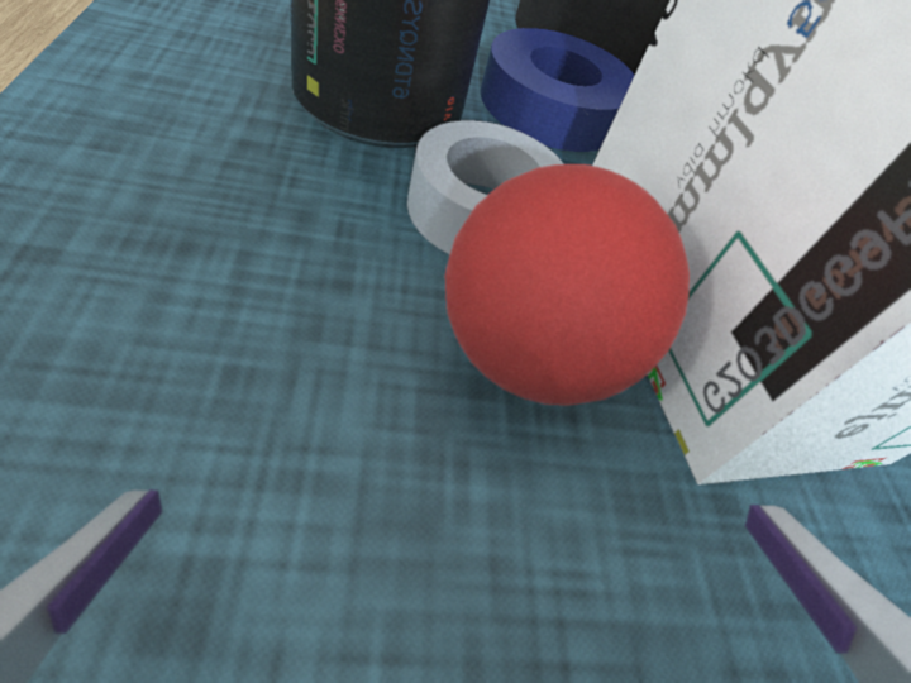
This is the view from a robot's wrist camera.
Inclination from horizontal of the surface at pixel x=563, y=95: 1°
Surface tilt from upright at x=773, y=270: 0°
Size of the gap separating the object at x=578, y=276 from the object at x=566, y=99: 8.4 cm
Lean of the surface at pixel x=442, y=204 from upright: 1°
